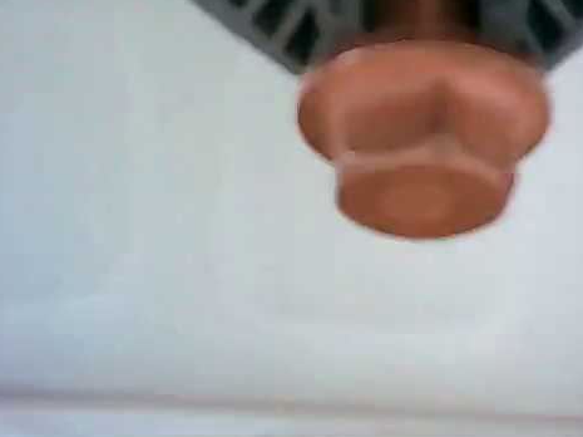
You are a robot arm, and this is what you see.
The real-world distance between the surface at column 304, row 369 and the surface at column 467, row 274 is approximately 67 millimetres.
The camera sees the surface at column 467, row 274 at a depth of 208 millimetres.
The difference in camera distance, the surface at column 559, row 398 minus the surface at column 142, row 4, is 48 millimetres.
